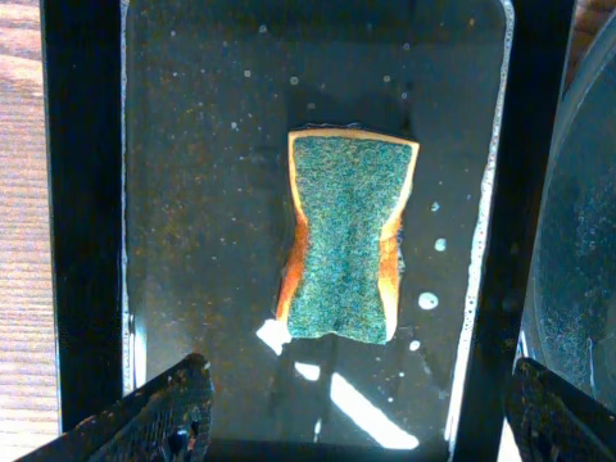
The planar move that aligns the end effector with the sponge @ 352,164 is 0.00 meters to the left and 0.02 meters up.
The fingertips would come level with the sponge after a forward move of 0.09 meters.
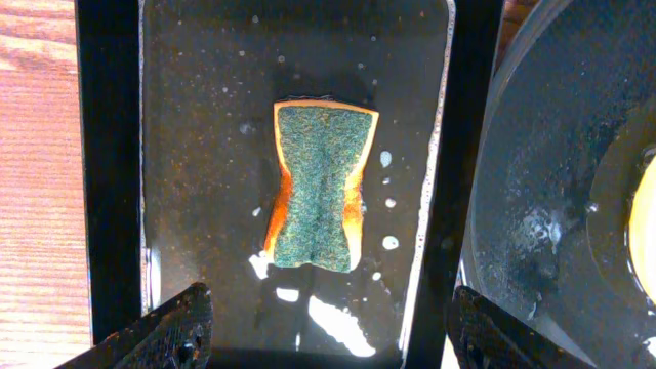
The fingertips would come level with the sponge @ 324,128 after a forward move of 0.09 meters.
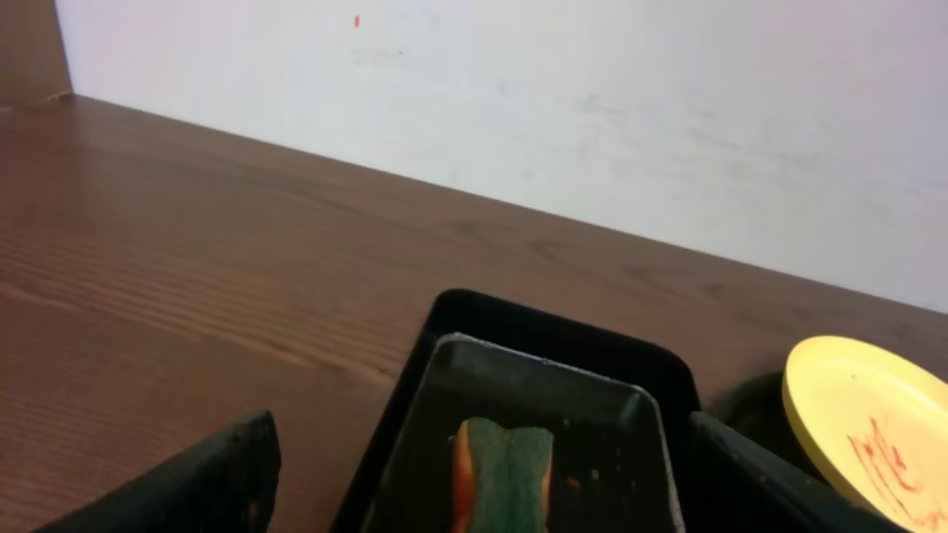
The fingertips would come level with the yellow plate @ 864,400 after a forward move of 0.22 meters.
